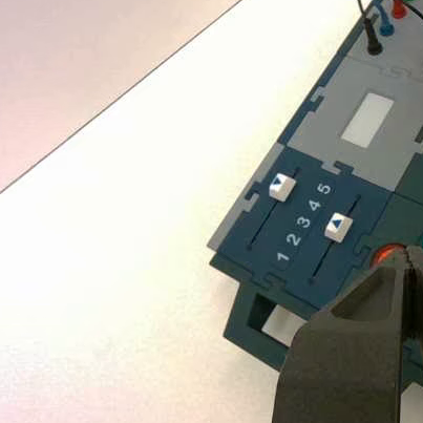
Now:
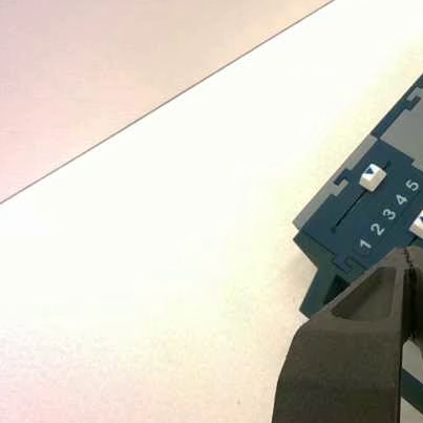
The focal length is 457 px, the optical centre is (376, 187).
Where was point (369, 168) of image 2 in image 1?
[277, 178]
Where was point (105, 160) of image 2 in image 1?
[12, 207]
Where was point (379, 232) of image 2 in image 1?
[295, 242]
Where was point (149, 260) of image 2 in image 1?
[73, 306]
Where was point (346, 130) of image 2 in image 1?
[263, 139]
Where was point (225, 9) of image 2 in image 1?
[115, 31]
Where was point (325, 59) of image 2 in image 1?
[233, 68]
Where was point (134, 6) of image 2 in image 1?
[9, 41]
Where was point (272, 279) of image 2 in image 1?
[204, 305]
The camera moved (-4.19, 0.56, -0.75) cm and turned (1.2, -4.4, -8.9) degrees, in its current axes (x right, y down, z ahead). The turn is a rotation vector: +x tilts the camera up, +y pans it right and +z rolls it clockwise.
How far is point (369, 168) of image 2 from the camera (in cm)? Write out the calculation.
Same point in image 1: (277, 178)
Lens distortion: small
Without the rotation = (277, 178) rotated by (-1.2, 4.4, 8.9) degrees = (315, 175)
Disparity in x = 315 - 369 = -54 px
Pixels from centre = 315 - 376 = -61 px
Depth = (focal length * move right - pixels from centre * move ahead) / disparity = (457 * (-4.19) - (-61) * (-0.75)) / (-54) = (-1914.83 - 45.75) / (-54) = -1960.58 / (-54) = 36.3 cm
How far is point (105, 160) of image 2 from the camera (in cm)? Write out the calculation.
Same point in image 1: (12, 207)
Lens distortion: too large to triangulate
Depth by eye ~ 52.9 cm
